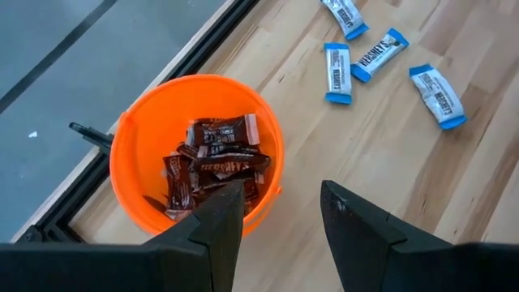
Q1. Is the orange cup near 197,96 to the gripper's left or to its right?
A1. Left, I think.

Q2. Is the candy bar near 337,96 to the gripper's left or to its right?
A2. Right, I think.

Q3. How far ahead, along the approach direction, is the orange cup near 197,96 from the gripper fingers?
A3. 0.165 m or so.

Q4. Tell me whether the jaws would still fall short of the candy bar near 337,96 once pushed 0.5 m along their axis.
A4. no

